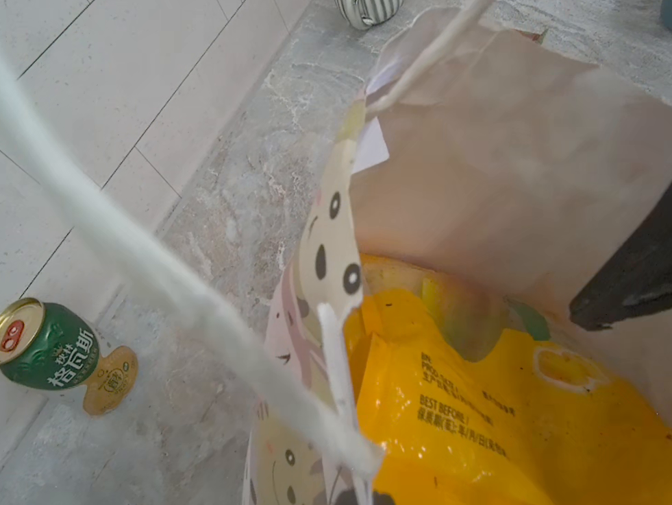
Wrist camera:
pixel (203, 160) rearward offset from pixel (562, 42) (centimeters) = 11.6
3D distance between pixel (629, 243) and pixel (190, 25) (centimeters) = 57.8
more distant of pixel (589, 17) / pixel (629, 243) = pixel (589, 17)
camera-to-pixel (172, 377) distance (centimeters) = 44.6
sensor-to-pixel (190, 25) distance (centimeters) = 57.0
